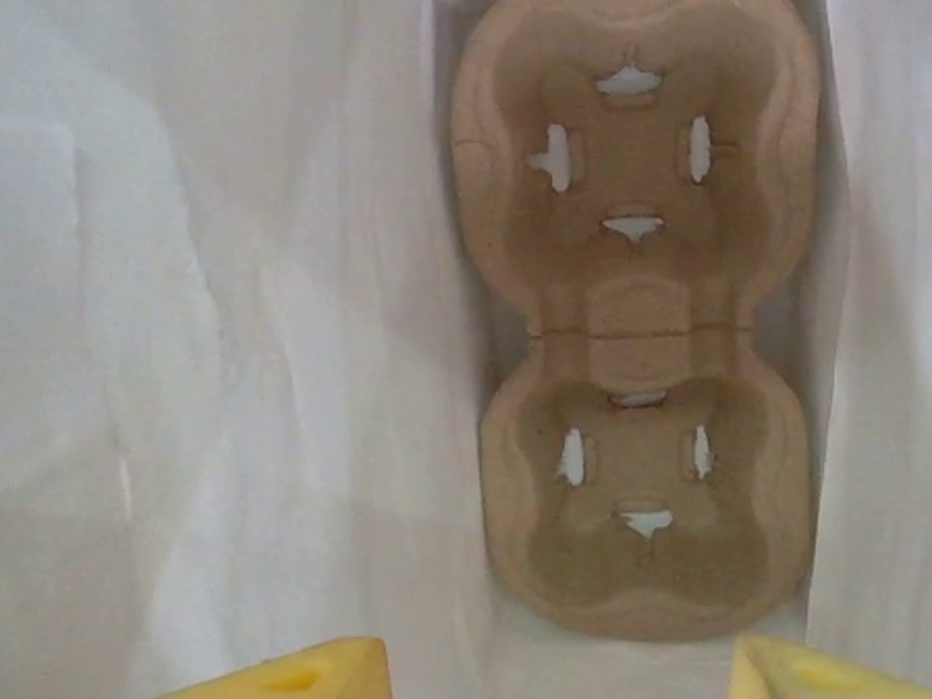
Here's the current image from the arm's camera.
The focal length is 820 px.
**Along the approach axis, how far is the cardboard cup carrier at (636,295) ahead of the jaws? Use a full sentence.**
The approach depth from the fingertips to the cardboard cup carrier at (636,295) is about 6.8in.

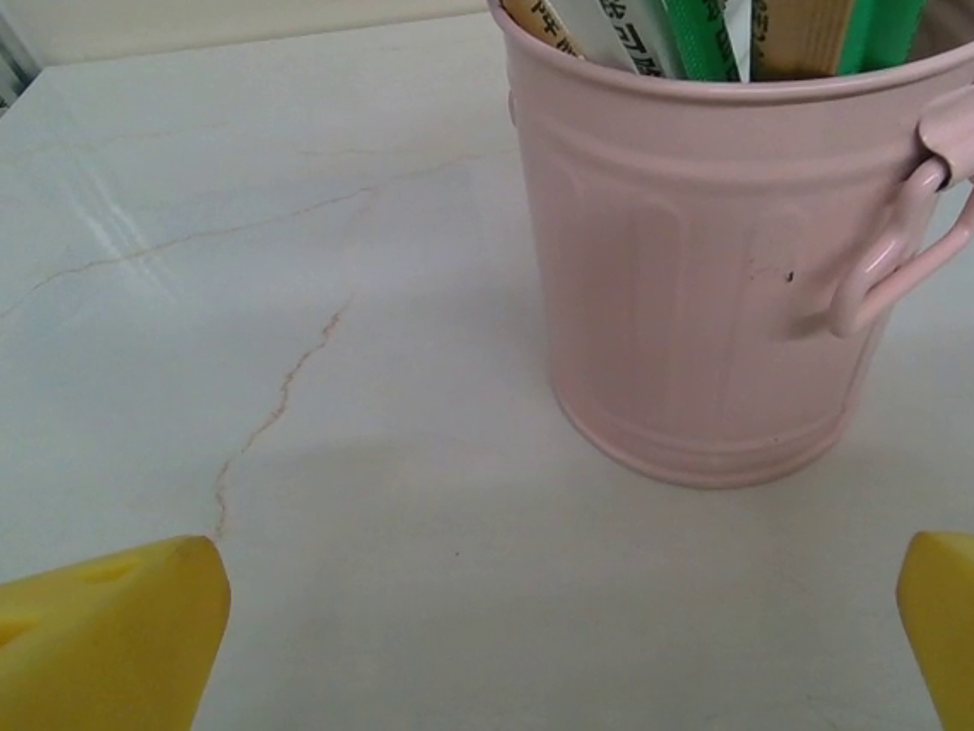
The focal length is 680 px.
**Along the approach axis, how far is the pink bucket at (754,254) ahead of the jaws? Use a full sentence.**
The approach depth from the fingertips to the pink bucket at (754,254) is about 1.6in.

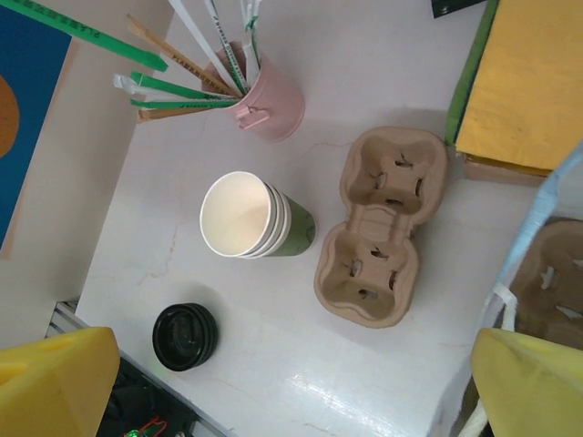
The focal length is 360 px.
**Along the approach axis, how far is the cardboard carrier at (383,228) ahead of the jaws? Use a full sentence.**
The approach depth from the fingertips to the cardboard carrier at (383,228) is about 10.2in.

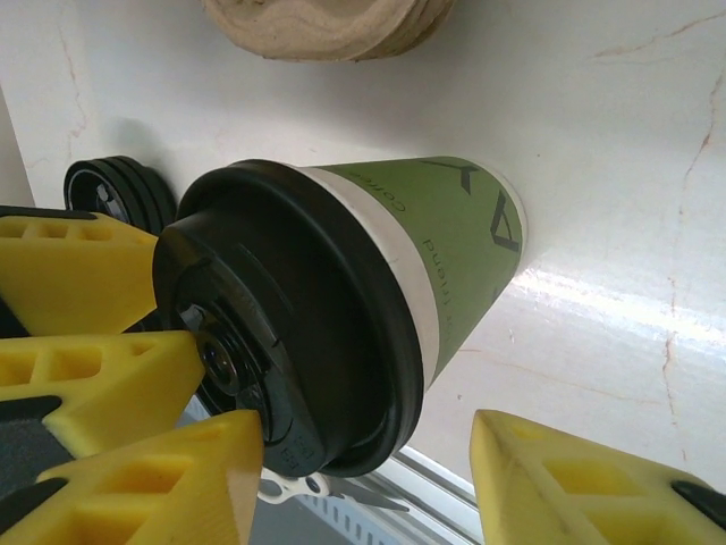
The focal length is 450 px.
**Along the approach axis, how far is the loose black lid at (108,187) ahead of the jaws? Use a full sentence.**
The approach depth from the fingertips to the loose black lid at (108,187) is about 10.0in.

